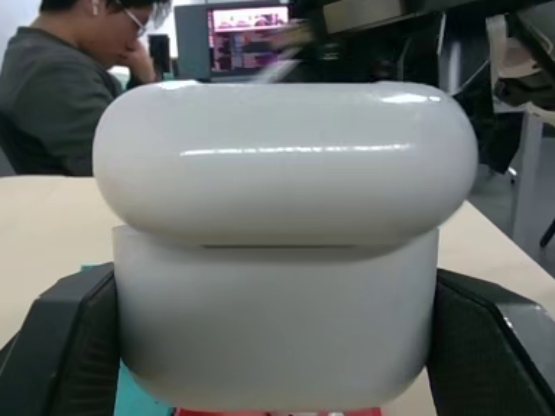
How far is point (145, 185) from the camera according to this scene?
7.5 centimetres

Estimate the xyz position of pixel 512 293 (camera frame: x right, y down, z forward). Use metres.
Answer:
(0.033, 0.012, 0.082)

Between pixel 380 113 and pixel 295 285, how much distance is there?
27 mm

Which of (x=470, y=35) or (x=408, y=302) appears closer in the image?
(x=408, y=302)

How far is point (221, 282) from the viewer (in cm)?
8.3

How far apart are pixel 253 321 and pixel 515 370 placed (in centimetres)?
3.6

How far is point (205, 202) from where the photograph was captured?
75 mm

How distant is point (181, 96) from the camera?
81mm

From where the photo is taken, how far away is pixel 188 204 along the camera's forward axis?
75mm

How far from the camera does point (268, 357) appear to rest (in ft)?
0.283

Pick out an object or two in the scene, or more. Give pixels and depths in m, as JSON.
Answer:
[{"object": "case", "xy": [282, 239], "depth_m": 0.079}, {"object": "seated person", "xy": [80, 51], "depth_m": 1.027}]

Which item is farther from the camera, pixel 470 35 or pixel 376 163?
pixel 470 35

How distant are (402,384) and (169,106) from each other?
55 millimetres

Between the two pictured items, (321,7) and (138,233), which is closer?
(138,233)

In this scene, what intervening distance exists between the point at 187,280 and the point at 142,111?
0.025 m

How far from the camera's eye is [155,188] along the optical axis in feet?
0.246

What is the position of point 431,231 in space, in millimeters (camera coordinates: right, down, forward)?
(22, 4, 85)

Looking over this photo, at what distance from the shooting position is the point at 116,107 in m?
0.082
